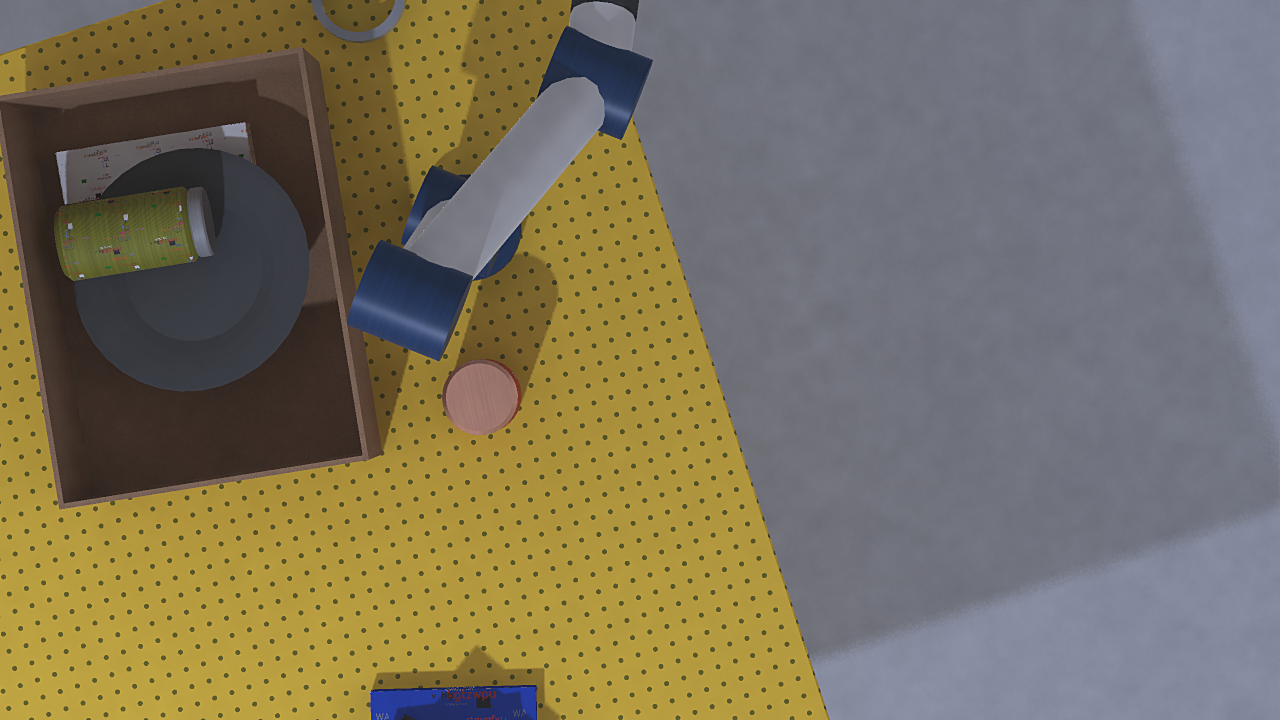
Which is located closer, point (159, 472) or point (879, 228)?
point (159, 472)

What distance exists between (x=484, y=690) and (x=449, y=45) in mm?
649

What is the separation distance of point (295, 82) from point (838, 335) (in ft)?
3.783

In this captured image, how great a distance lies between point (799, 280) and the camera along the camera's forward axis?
4284 millimetres

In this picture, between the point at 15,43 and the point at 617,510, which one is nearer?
the point at 617,510

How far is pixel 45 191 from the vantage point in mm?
3334

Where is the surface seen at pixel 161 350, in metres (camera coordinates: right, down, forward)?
(-0.473, -0.009, 3.271)

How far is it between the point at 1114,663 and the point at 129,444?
1.508 meters

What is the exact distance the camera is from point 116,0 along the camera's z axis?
14.048ft

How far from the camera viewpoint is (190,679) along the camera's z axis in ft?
10.953

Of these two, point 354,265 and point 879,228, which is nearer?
point 354,265

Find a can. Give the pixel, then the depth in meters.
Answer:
[481,396], 3.228 meters

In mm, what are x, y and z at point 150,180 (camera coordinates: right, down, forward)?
(-487, -178, 3291)

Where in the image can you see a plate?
(207, 296)

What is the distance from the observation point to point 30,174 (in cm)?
327.5

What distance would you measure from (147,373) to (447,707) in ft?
1.469

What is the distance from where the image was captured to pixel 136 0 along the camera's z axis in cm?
428.2

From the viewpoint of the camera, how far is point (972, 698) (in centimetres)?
428.6

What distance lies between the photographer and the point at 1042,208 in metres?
4.284
